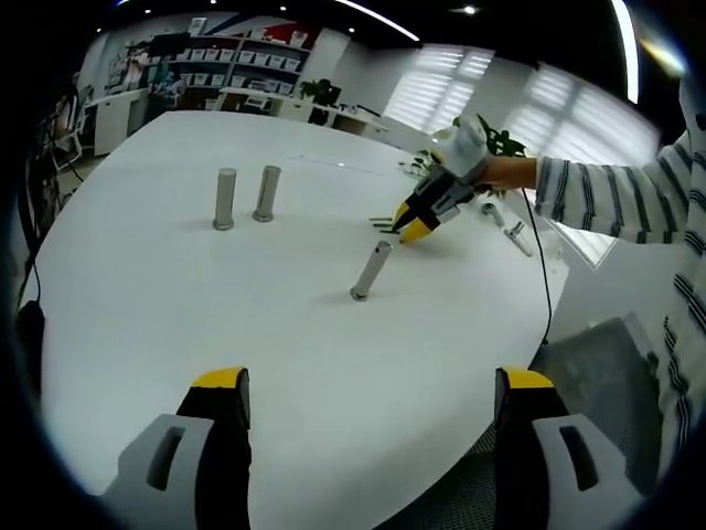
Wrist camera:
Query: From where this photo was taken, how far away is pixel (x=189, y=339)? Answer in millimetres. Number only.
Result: 126
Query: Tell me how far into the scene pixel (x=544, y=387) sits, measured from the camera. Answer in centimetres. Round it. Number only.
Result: 7
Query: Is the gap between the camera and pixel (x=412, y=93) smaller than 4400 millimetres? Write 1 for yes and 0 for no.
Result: 1
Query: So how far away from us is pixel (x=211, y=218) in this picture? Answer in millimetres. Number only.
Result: 223
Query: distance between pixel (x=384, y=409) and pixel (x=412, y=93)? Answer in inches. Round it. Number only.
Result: 171
